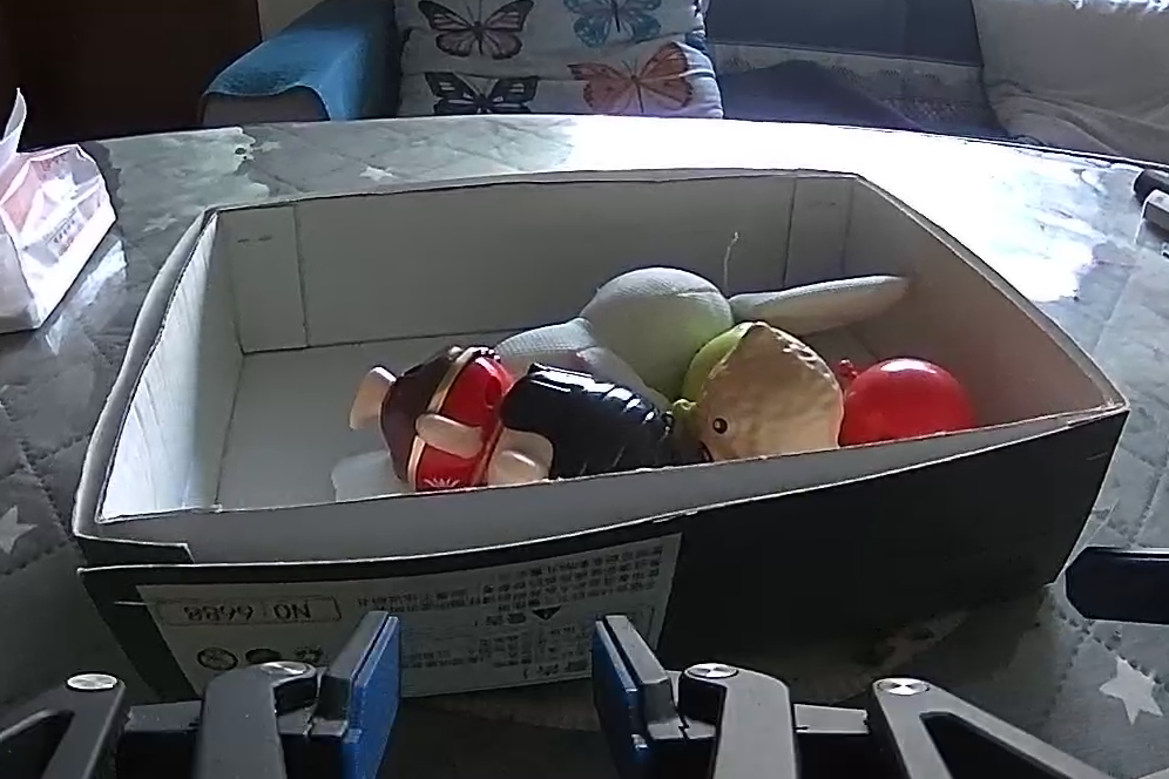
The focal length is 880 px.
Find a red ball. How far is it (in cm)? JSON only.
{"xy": [903, 398], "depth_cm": 25.1}
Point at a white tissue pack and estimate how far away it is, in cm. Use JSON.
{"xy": [5, 257], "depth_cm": 36.9}
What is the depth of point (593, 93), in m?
1.511
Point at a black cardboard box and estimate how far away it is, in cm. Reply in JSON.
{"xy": [879, 539], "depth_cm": 20.4}
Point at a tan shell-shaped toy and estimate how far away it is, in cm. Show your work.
Location: (768, 392)
Edges: (694, 397), (838, 382)
Apparent span = √((838 - 694)² + (397 - 382)²) = 145 px
True span ≈ 4.0 cm
Distance from the camera = focal length × true span / apparent span = 880 × 4.0 / 145 = 24.3 cm
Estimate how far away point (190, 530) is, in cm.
17.7
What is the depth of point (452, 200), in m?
0.336
